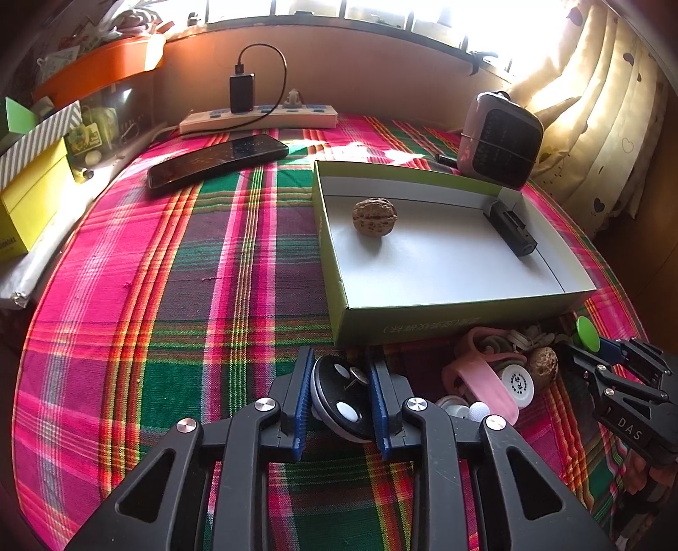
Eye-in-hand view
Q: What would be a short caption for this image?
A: Gripper sorting small items on a plaid tablecloth
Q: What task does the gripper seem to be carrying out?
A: It seems to be picking up small items from the table, probably to put them in the open box.
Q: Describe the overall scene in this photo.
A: A table covered with a colorful plaid cloth holds a shallow open box with a walnut and a small black object inside, along with a dark phone, a power strip and a pile of small items. A black gripper in the foreground has a round dark object between its jaws, and another gripper is visible at the right. Bright light comes in from a window at the back, beside a pale curtain.
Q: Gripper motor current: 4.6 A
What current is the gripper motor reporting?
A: The gripper motor is reporting a current of 4.6 A.
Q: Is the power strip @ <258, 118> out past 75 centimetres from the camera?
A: Nope.
